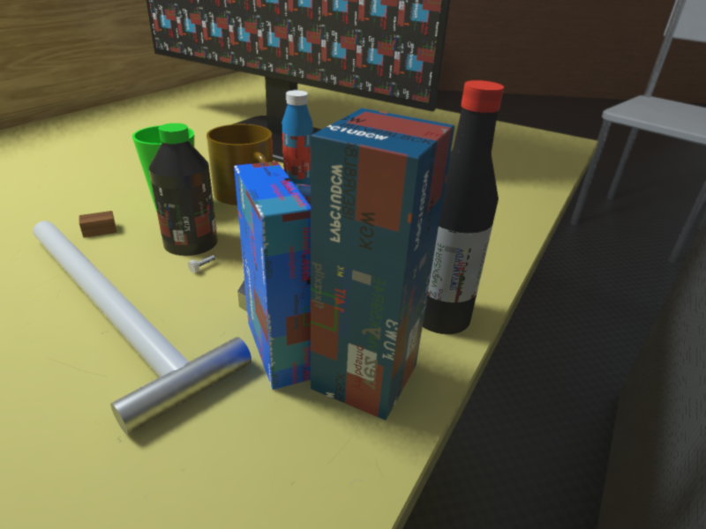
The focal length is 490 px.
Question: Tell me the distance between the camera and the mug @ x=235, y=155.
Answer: 65.9 cm.

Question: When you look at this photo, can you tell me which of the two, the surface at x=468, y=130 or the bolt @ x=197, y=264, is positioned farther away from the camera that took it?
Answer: The bolt @ x=197, y=264 is more distant.

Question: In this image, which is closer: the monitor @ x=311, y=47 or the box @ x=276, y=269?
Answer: The box sits closer.

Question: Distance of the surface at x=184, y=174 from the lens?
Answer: It's about 53.2 cm away.

